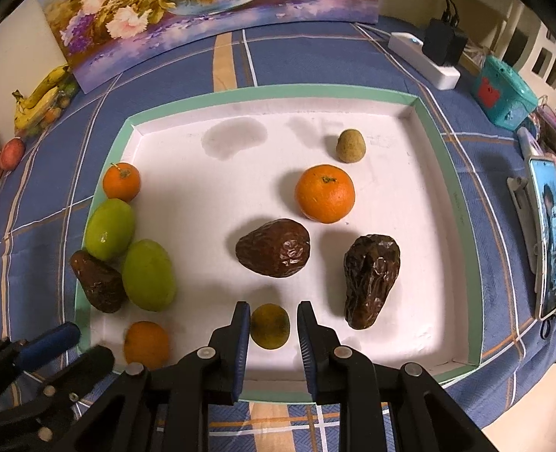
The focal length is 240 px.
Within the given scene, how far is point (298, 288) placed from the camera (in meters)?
0.146

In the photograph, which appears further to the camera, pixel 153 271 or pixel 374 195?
pixel 374 195

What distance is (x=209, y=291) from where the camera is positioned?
14.9cm

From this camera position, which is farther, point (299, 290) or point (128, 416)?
point (299, 290)

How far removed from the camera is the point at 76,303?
12.5 cm

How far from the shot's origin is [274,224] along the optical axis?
0.136 meters

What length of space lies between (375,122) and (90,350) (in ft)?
0.903

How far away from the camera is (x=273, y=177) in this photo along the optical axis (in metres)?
0.177

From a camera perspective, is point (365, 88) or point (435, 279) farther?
point (365, 88)

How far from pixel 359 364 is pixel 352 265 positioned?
6.3 cm

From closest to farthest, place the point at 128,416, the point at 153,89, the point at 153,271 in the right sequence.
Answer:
the point at 128,416 → the point at 153,271 → the point at 153,89

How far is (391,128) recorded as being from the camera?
0.619 feet

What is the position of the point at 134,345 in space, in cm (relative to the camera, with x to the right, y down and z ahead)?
(-9.0, 7.3, 11.3)

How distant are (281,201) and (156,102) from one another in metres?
0.209

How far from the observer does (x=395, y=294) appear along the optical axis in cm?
13.9

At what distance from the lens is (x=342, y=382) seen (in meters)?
0.063

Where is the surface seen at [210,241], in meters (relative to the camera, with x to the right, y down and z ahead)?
(-0.048, 0.011, 0.162)

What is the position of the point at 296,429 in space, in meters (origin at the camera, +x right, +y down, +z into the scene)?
(0.014, 0.130, 0.110)

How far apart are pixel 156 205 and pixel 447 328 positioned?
0.247 m

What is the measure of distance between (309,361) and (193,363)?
0.141 ft

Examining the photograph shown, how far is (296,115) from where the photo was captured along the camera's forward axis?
0.653 feet

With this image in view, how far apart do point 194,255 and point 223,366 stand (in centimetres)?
10.3

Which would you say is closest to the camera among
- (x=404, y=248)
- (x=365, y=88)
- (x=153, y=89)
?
(x=404, y=248)
